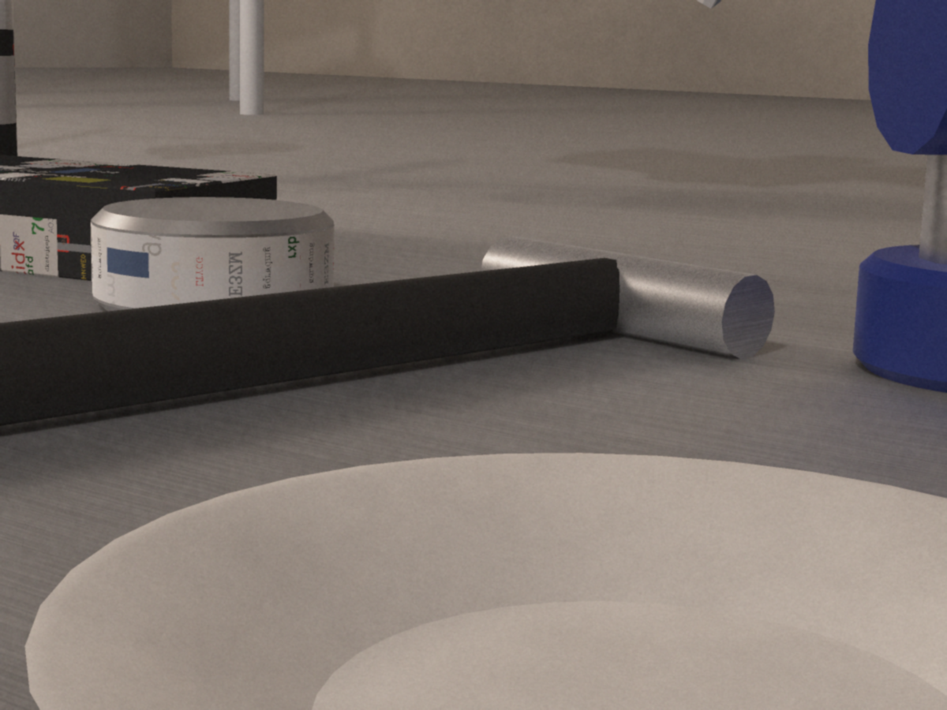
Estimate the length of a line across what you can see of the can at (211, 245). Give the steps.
Actual size ≈ 8.3 cm
Opposite edges: (92, 258), (333, 233)
Apparent size = √((333 − 92)² + (258 − 233)²) = 242 px
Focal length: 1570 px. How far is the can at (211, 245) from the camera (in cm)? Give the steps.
Distance from the camera = focal length × actual size / apparent size = 1570 × 8.3 / 242 = 53.8 cm
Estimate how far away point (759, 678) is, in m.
0.23
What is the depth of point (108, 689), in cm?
19.4
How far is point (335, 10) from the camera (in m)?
3.68
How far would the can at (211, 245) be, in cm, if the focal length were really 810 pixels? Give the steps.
Distance from the camera = focal length × actual size / apparent size = 810 × 8.3 / 242 = 27.8 cm
